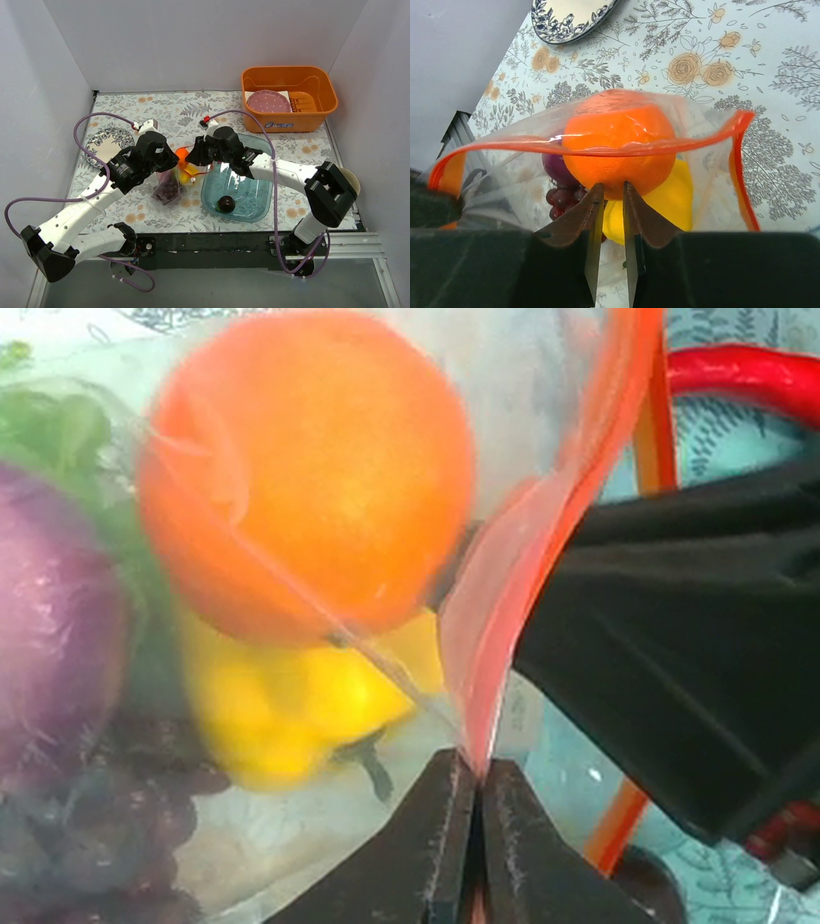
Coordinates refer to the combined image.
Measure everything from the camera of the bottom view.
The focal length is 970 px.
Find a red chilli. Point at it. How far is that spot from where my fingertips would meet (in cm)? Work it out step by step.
Where the fingertips would meet: pixel (476, 779), depth ≈ 14.9 cm
Red chilli: pixel (764, 378), depth ≈ 41.6 cm
Forward = object depth - fingertip depth = 41.6 - 14.9 = 26.7 cm
Right of the fingertips ≈ 12.2 cm
Down from the fingertips ≈ -14.1 cm
Distance = sqrt(forward^2 + right^2 + down^2) = sqrt(26.7^2 + 12.2^2 + (-14.1)^2) = 32.6 cm
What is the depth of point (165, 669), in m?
0.268
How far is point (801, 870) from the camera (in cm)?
18.7
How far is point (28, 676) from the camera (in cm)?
25.3
